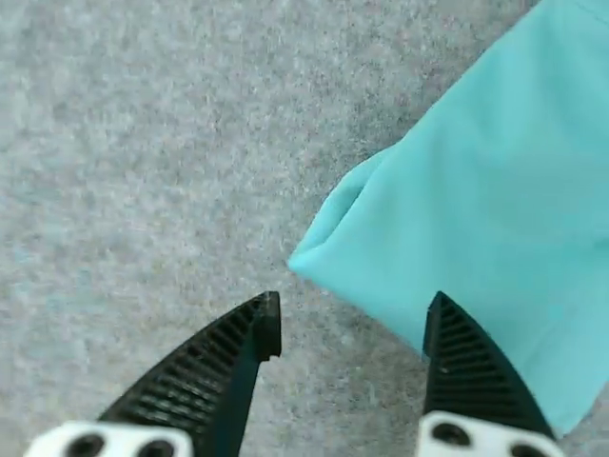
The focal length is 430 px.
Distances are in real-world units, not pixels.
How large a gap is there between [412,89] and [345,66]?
0.093ft

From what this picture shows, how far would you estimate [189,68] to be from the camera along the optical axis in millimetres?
169

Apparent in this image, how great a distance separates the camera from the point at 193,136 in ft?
0.572

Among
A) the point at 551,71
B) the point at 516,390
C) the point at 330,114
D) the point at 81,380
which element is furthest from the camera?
the point at 81,380

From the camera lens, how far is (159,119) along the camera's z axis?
0.173 m

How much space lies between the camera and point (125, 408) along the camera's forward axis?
3.25 inches

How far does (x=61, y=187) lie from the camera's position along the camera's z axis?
17.6 centimetres

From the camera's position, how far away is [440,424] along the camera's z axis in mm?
74

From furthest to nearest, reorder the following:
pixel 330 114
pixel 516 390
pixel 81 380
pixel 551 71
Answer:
pixel 81 380 → pixel 330 114 → pixel 551 71 → pixel 516 390

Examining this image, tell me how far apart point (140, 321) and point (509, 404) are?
153 millimetres

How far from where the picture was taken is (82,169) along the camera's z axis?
0.175 meters

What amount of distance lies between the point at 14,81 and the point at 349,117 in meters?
0.131

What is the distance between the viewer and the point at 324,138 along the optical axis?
176 mm

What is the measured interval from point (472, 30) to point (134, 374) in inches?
8.01

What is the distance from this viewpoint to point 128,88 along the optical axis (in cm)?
17.0

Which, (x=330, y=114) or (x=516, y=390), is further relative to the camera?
(x=330, y=114)

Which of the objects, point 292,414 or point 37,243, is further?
point 292,414

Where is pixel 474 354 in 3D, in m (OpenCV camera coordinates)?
(0.040, 0.029, 0.097)

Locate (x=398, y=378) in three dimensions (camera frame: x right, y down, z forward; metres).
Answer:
(0.048, 0.072, 0.202)

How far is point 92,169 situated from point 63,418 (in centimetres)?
11.6

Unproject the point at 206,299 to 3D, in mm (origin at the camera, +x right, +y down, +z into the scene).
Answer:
(-39, 33, 189)

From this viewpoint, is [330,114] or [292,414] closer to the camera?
[330,114]

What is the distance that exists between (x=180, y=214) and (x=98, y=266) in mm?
42
